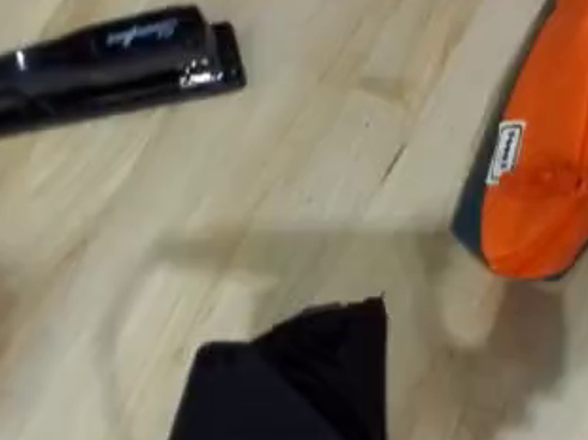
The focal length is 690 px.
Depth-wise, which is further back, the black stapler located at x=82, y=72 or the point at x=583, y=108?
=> the black stapler located at x=82, y=72
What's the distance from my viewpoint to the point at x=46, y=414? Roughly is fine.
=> ~42cm
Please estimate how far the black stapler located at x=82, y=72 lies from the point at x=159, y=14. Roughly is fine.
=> ~5cm
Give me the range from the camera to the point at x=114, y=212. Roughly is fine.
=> ~44cm
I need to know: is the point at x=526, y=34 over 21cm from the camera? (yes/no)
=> yes
